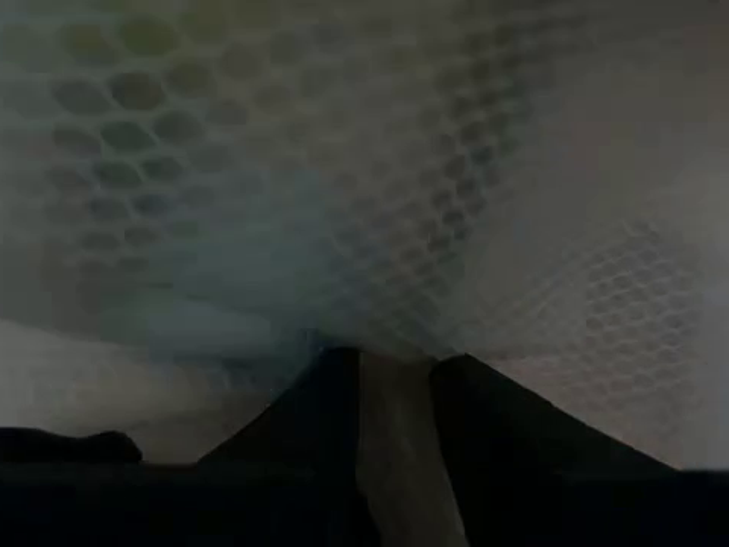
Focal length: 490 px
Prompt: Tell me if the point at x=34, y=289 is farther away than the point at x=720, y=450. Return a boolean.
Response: false

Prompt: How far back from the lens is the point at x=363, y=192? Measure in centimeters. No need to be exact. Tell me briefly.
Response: Somewhere near 8 centimeters.

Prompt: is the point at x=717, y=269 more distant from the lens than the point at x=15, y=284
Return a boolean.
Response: true

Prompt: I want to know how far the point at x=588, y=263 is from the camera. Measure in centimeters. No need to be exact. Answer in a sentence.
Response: I'd say 10 centimeters.

